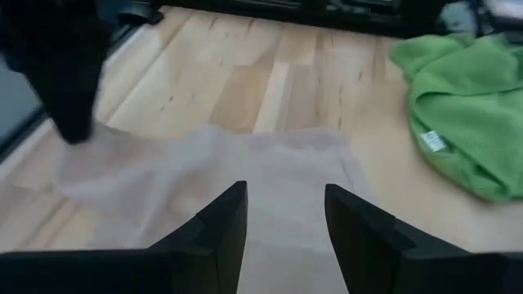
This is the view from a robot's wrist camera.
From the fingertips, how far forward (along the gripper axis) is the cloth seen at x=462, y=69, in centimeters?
16.4 cm.

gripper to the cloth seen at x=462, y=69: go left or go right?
Right.

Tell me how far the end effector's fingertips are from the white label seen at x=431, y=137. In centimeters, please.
18.7 cm.

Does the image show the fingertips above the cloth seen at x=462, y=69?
No.

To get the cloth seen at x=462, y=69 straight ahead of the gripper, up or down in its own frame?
Up.

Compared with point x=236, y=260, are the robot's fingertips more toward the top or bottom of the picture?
Top.

